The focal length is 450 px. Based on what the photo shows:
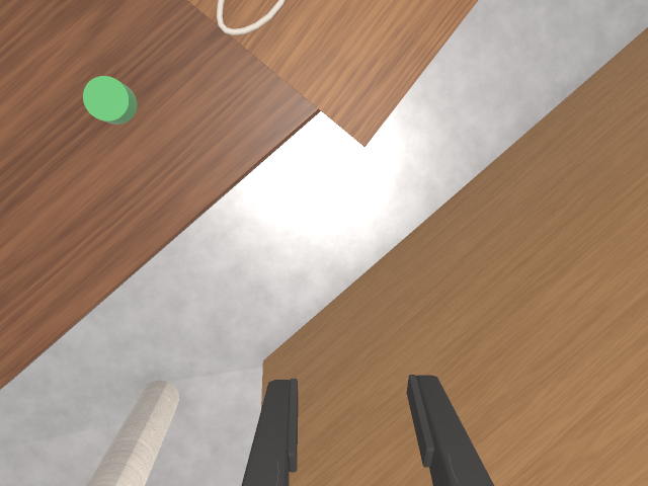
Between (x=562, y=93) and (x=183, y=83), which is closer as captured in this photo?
(x=183, y=83)

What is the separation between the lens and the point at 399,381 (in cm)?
62.5

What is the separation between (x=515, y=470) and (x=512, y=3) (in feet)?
3.453

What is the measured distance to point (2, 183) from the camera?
14.23 inches

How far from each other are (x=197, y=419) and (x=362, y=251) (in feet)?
1.907

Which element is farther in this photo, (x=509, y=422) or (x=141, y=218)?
(x=509, y=422)

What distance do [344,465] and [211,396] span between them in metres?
0.640

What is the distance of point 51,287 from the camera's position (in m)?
0.377

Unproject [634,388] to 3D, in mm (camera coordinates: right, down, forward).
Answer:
(256, 120, 374)

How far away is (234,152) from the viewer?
1.243ft

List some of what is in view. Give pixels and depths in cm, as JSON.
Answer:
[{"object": "cylinder", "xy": [109, 100], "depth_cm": 34.2}]

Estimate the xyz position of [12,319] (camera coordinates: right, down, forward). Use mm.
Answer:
(-259, 64, 377)

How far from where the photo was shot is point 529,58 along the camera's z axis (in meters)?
1.088

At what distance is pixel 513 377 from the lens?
1.574 feet

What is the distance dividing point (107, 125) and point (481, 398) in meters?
0.449

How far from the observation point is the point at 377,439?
1.823ft

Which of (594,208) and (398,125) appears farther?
(398,125)

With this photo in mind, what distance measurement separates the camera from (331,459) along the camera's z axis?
0.590m
